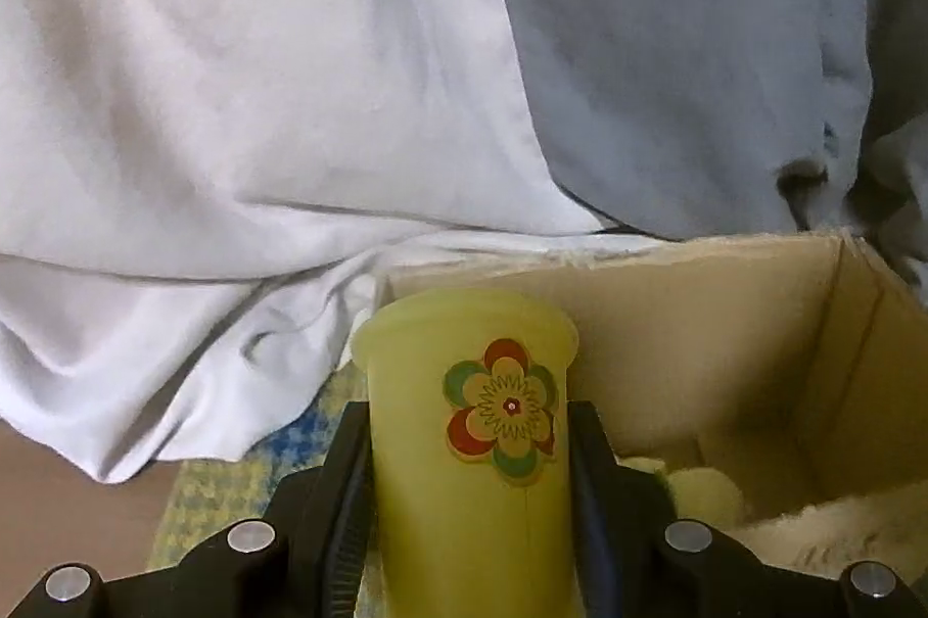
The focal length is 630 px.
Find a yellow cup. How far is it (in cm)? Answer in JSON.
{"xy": [466, 371], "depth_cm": 9.9}
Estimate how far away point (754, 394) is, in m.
0.331
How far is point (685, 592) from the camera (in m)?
0.068
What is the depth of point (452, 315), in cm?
10.4
